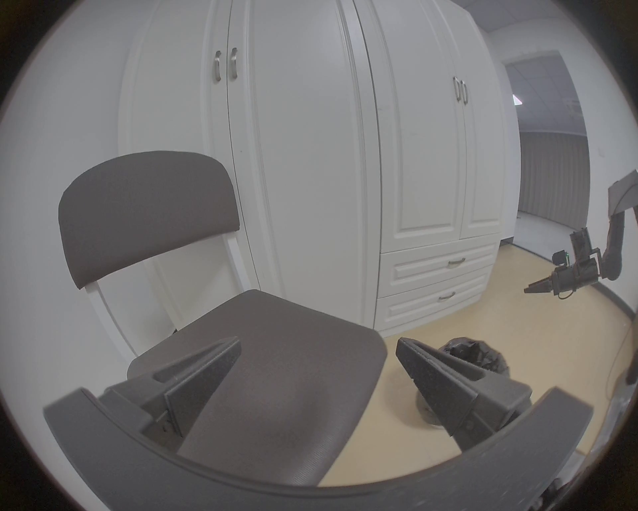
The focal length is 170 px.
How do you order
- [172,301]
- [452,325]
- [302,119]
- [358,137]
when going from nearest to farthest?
[302,119] < [358,137] < [172,301] < [452,325]

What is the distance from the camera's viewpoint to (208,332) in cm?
28.8

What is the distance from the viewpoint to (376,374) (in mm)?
206

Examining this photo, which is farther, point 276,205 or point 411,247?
point 411,247

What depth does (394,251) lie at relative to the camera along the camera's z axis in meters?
0.56

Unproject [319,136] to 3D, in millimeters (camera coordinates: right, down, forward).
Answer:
(0, -311, 389)

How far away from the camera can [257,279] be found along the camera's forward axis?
510 millimetres

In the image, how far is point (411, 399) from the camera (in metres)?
0.45

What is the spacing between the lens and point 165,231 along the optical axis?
260 millimetres

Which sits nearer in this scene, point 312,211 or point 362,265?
point 312,211

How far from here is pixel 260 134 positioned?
36.4 cm

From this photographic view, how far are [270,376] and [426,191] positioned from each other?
2.114 feet

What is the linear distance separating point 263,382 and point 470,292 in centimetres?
106.6

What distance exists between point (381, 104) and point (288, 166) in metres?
0.33

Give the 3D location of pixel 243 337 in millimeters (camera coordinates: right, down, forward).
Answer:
(-136, 146, 278)

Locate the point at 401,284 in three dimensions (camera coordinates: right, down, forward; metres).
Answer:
(0.317, 0.105, 0.617)

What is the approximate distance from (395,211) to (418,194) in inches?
4.16

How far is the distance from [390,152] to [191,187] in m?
0.52

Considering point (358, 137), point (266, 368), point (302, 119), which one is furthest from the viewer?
point (358, 137)

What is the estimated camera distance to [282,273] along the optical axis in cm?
51.7

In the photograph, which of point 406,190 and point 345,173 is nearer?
point 345,173

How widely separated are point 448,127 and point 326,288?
714 millimetres

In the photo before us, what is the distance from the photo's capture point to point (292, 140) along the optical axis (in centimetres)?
38.3
